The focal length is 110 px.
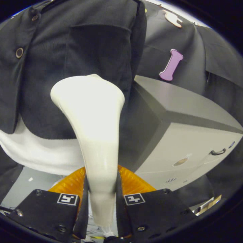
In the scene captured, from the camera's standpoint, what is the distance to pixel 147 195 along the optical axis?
0.058 metres

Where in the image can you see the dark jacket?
(73, 67)

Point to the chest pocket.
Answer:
(97, 50)

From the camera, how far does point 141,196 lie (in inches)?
2.27

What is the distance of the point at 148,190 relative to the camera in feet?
0.231

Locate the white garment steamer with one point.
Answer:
[92, 135]

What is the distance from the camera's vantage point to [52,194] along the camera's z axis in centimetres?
4.6

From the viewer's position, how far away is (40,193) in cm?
4.2

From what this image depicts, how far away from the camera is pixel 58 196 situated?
0.046m
